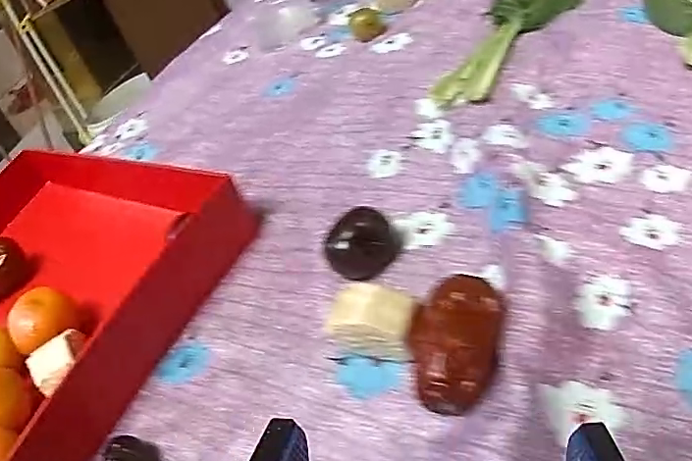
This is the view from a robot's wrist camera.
<question>Viewing this photo on a small screen that starts at the top and scrolls down, which of the dark plum or the red date comes into view first?</question>
<answer>the dark plum</answer>
<question>If the image is covered over from the bottom upward, is the dark plum hidden before the red date?</question>
<answer>no</answer>
